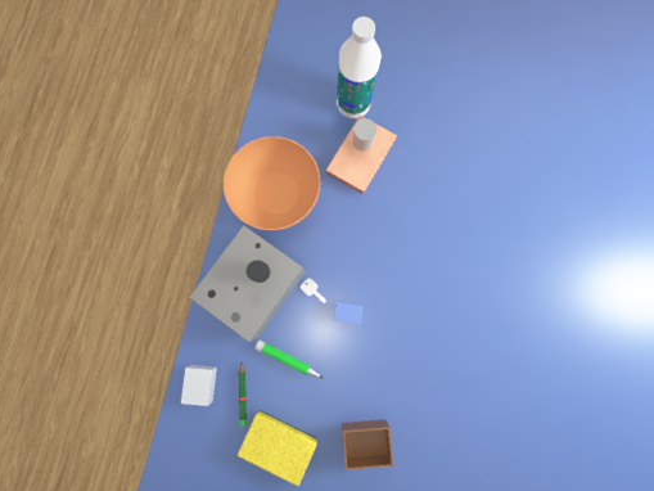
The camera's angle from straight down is 9 degrees.
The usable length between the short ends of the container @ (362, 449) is 6.6 cm.
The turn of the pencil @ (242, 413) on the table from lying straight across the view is 87 degrees.
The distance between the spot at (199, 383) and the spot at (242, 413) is 8.2 cm.
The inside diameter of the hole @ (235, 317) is 1.4 cm.
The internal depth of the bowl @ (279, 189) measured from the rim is 5.7 cm.
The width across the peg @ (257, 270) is 3.1 cm.
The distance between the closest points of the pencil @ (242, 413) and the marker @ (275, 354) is 3.0 cm.
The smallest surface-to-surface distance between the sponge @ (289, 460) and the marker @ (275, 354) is 8.2 cm.
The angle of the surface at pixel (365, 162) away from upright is 90 degrees.
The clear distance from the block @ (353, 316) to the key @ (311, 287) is 1.7 cm.
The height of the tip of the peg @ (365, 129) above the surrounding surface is 4.4 cm.
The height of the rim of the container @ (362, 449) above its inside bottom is 3.6 cm.
